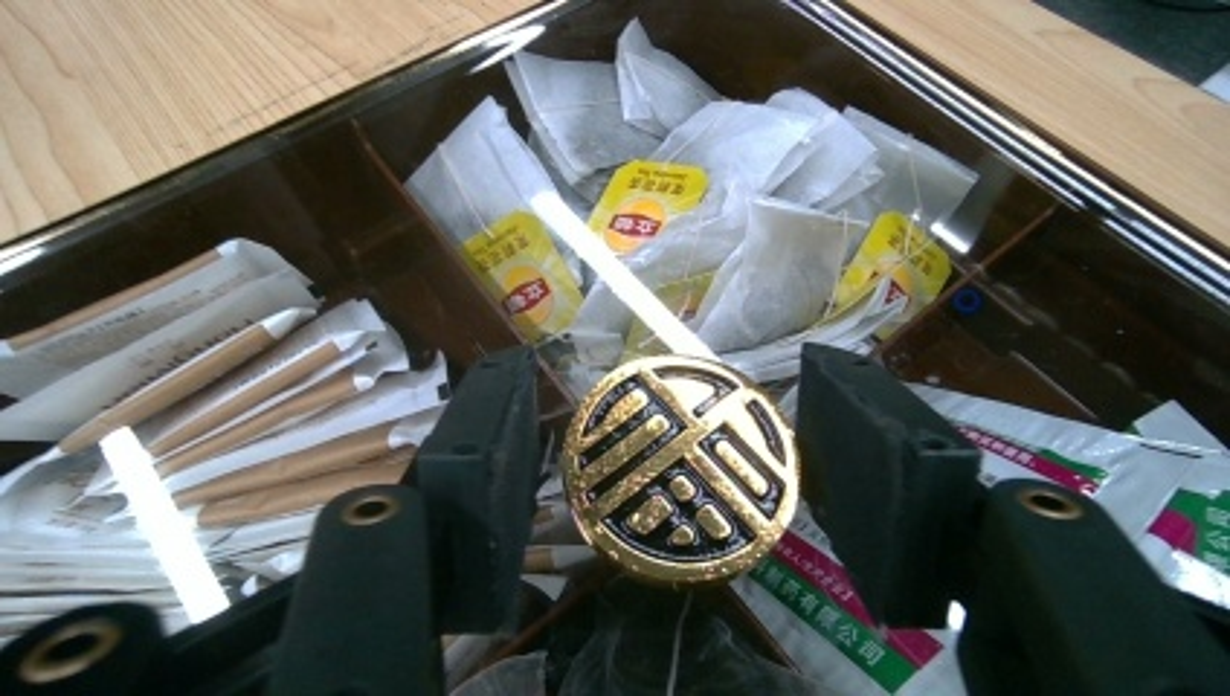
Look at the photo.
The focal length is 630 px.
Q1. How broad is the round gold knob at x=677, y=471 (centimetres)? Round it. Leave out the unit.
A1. 3

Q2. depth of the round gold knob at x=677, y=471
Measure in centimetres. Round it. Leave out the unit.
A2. 9

